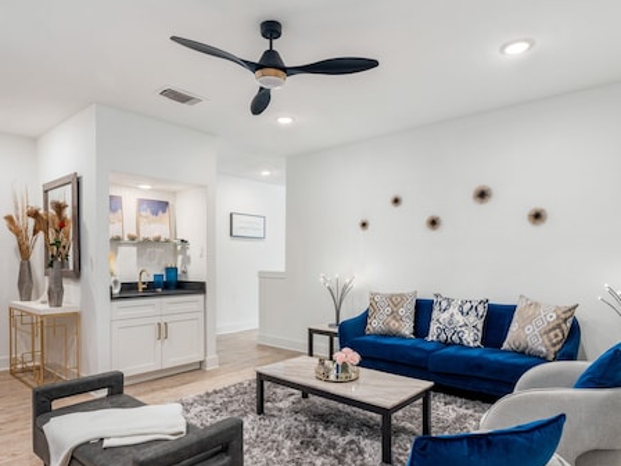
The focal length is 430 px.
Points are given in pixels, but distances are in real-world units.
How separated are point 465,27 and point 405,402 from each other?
2.39m

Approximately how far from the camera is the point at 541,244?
13.2ft

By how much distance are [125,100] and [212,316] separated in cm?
245

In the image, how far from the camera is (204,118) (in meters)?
4.50

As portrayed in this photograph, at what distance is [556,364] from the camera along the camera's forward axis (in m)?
2.76

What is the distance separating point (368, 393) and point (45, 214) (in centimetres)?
369

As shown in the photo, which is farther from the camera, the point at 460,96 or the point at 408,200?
the point at 408,200

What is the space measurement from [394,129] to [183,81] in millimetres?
2443

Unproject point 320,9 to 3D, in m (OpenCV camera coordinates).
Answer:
(0.06, -1.30, 2.56)

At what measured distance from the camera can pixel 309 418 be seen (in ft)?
10.8

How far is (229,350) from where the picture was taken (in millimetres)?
5910

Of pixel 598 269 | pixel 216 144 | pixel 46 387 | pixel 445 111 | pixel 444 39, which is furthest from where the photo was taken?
pixel 216 144

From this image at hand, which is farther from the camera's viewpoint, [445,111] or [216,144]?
[216,144]

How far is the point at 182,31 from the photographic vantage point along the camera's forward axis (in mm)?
2784

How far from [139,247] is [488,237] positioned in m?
3.90

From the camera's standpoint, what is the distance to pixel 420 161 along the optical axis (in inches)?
191

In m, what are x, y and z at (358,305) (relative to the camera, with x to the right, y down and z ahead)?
(0.58, 0.89, 5.29)

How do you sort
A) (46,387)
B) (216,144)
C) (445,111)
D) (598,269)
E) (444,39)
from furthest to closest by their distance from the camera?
(216,144) > (445,111) > (598,269) > (444,39) > (46,387)

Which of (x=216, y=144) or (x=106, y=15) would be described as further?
(x=216, y=144)

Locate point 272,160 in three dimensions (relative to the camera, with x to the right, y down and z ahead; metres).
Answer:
(-0.56, -1.06, 6.40)

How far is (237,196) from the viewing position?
7687mm

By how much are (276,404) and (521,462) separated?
275cm

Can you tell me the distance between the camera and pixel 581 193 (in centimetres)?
383
